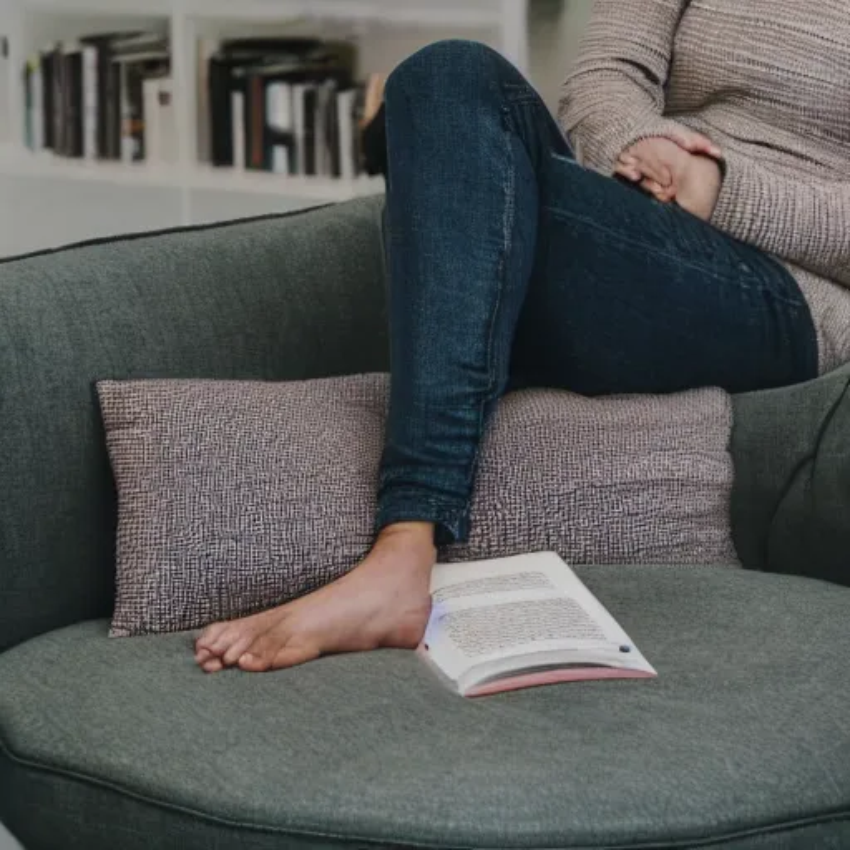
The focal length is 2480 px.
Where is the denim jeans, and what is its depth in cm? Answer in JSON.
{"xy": [542, 281], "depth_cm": 238.1}
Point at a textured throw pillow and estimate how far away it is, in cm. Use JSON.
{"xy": [317, 485], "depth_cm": 228.0}
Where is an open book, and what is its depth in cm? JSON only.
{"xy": [522, 628], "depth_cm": 212.4}
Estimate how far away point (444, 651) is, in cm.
213.1
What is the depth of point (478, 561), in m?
2.298
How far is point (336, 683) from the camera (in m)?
2.062
